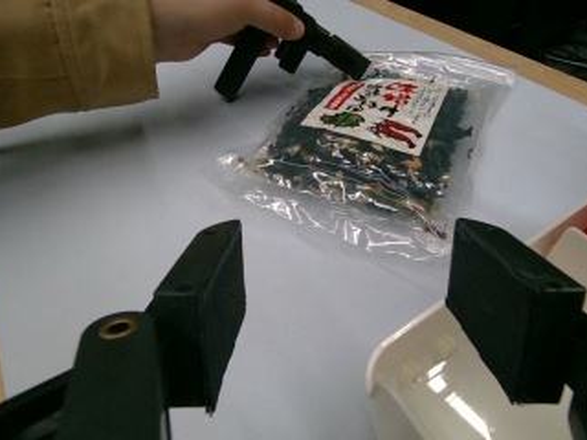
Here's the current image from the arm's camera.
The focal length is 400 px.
From this vantage point, how far off is the spot at (x=228, y=198)?
about 323mm
Please report the distance between the lens and the spot at (x=118, y=241).
about 304mm
If you measured from the camera, would the spot at (x=143, y=319) or the bag @ (x=375, y=138) be closer?
the spot at (x=143, y=319)
What distance is the spot at (x=402, y=54) from the camera at?
about 434mm
Give me the range from the camera to the spot at (x=68, y=30).
about 294mm
Which is nearer to us in this shot, the spot at (x=281, y=65) or the spot at (x=6, y=374)?
the spot at (x=6, y=374)
Measure the straight-line distance from the spot at (x=281, y=65) to the bag @ (x=375, y=138).
about 135mm
